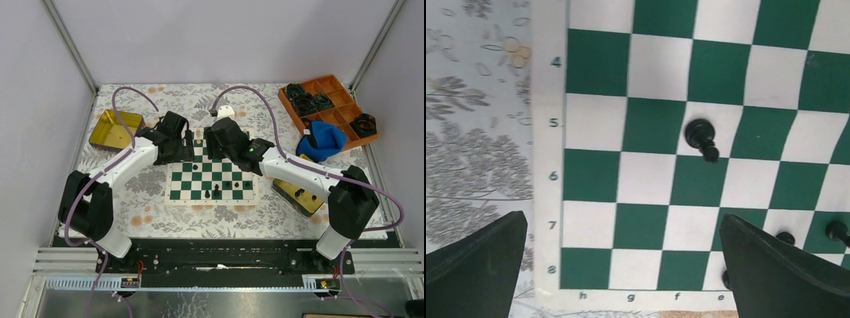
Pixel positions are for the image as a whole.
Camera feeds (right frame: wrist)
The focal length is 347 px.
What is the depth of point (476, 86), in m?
0.206
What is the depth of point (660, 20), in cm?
20.1
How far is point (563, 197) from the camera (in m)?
0.236
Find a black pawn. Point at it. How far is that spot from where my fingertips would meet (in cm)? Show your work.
Where the fingertips would meet: pixel (624, 220), depth ≈ 14.9 cm
Black pawn: pixel (701, 136), depth ≈ 21.5 cm
Forward = object depth - fingertip depth = 21.5 - 14.9 = 6.6 cm
Right of the fingertips ≈ 4.7 cm
Down from the fingertips ≈ -4.3 cm
Straight-line distance = sqrt(forward^2 + right^2 + down^2) = sqrt(6.6^2 + 4.7^2 + (-4.3)^2) = 9.2 cm
